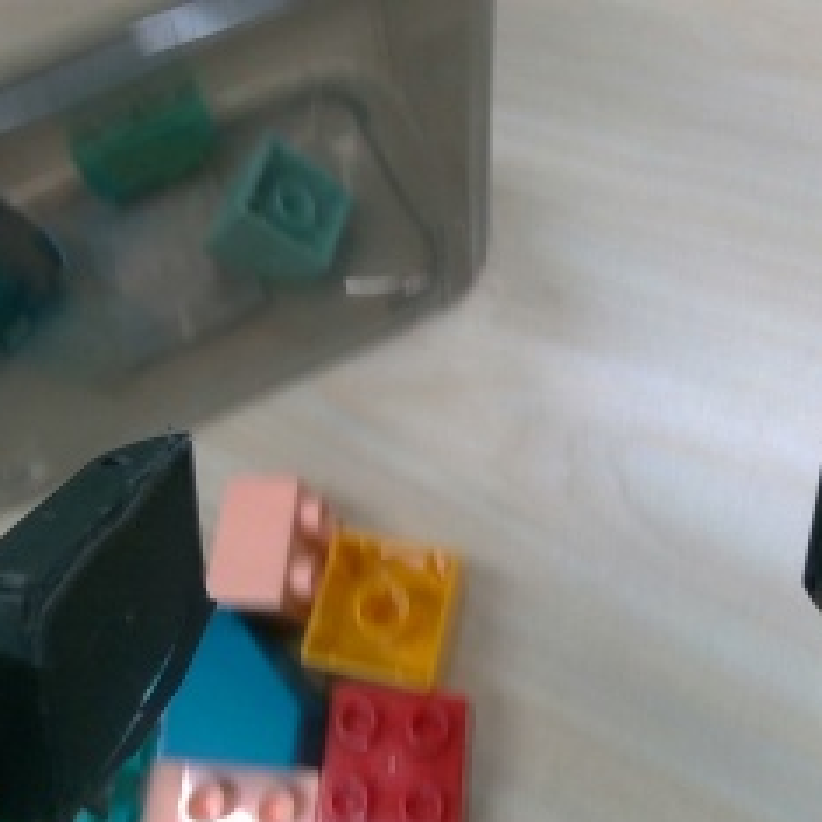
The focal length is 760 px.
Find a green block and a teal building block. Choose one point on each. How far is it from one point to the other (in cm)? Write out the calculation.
Green block: at (141, 148), depth ≈ 25.9 cm
Teal building block: at (243, 715), depth ≈ 16.5 cm
Difference across the image ≈ 16.8 cm
Depth difference = 25.9 - 16.5 = 9.4 cm
Total distance = √(difference across the image² + depth difference²) = √(16.8² + 9.4²) = 19.3 cm
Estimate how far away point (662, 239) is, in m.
0.24
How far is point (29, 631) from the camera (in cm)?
6.1
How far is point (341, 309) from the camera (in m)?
0.24
